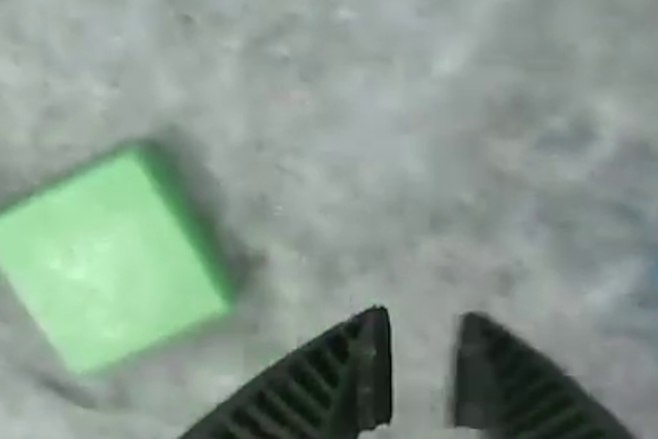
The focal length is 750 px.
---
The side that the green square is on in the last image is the left.
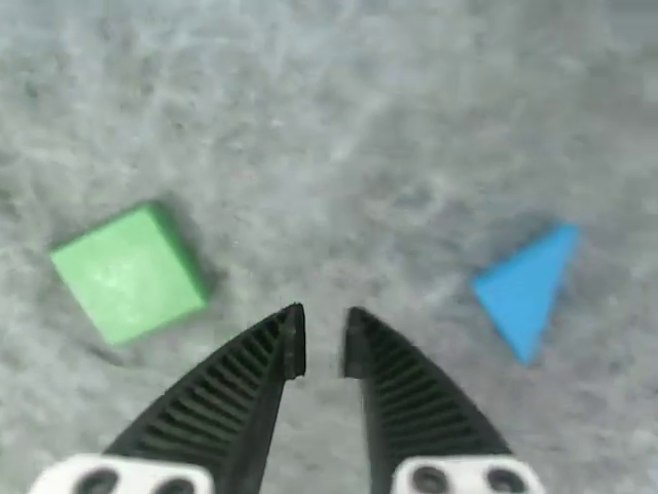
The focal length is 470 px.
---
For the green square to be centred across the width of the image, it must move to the right.
